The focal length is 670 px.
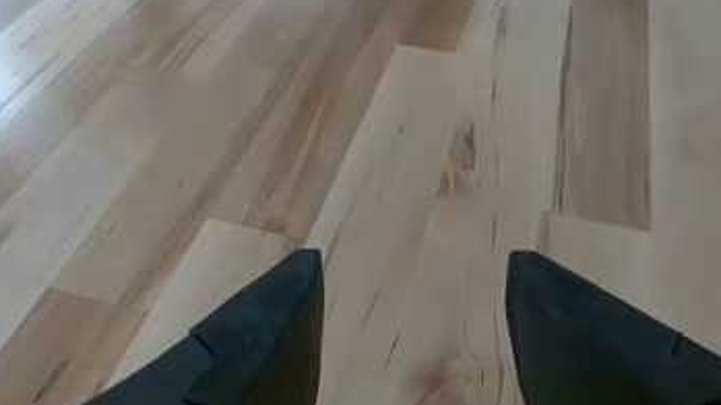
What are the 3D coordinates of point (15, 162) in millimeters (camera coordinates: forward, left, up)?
(302, 157, 18)

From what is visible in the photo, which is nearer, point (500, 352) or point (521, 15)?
point (500, 352)

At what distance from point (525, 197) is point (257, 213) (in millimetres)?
112

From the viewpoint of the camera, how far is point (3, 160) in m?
0.303

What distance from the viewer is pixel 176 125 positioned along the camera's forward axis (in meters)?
0.317

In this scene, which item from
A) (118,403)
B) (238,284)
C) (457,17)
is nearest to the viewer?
(118,403)

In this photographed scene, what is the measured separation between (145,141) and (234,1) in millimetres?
127

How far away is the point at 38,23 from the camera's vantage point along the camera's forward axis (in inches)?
14.99

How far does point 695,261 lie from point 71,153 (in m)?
0.268

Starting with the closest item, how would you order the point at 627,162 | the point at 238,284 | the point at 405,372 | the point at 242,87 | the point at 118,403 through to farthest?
the point at 118,403 < the point at 405,372 < the point at 238,284 < the point at 627,162 < the point at 242,87

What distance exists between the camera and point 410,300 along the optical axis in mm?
247

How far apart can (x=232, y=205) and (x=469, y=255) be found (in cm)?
10.0

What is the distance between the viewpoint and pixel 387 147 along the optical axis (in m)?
0.303

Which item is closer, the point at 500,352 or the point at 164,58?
the point at 500,352

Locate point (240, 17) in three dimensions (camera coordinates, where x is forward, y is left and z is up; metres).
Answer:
(0.381, 0.069, 0.107)

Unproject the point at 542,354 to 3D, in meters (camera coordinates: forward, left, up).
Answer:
(0.090, -0.024, -0.020)

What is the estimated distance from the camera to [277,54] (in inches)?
13.94

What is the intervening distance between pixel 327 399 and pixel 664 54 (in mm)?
254

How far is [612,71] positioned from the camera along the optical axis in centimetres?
33.8

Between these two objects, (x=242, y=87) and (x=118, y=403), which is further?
(x=242, y=87)

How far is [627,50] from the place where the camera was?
1.150 ft

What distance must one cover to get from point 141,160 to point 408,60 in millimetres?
143

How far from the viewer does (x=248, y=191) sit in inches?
11.28
